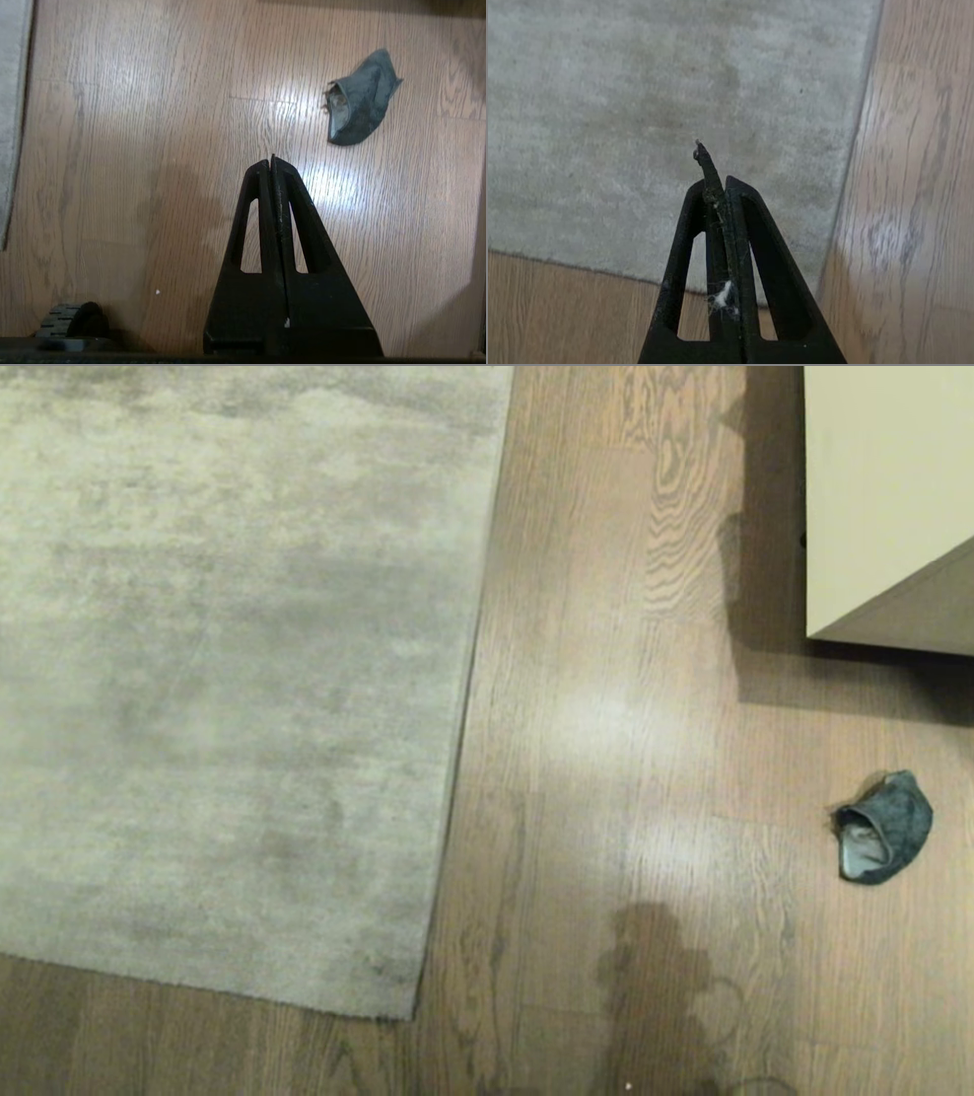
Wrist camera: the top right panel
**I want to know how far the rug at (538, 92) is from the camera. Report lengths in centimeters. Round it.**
Somewhere near 61 cm.

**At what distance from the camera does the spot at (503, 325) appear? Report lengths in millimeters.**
Approximately 586 mm.

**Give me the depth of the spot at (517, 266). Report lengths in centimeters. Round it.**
I'd estimate 59 cm.

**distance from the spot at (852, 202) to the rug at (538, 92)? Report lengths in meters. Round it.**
Roughly 0.43 m.

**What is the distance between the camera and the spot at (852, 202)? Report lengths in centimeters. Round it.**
The spot at (852, 202) sits about 65 cm away.

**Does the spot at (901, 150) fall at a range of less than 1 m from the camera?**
Yes.

